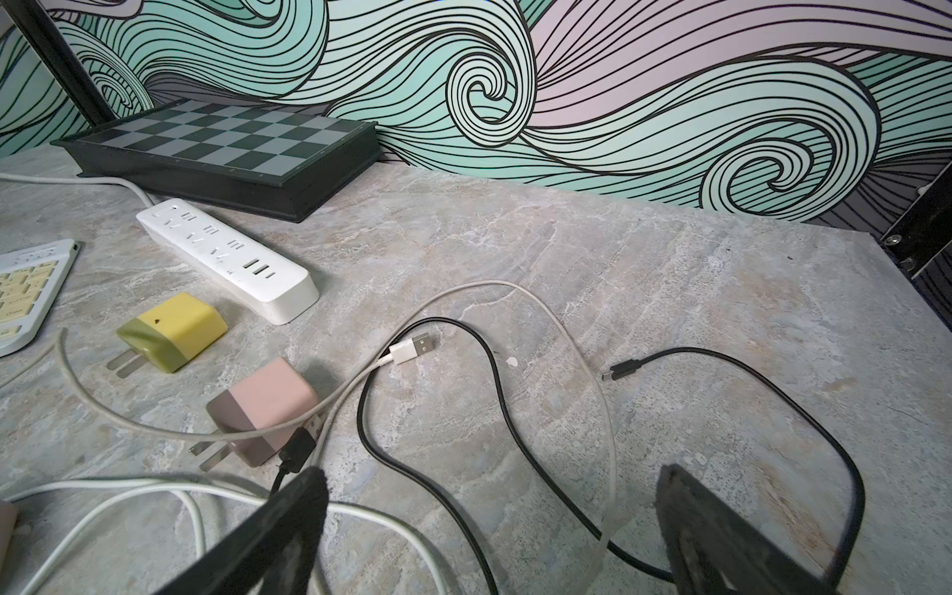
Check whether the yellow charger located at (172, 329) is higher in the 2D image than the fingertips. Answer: Yes.
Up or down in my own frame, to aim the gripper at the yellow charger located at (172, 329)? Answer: Down.
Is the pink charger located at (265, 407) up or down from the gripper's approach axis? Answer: Down.
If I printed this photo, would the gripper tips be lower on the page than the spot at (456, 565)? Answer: No.
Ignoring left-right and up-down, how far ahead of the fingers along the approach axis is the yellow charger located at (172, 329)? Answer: 13.2 cm.
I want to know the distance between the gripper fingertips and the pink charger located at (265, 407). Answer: 15.7 cm.
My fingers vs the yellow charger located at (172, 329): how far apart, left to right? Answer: Left 21.8 cm.
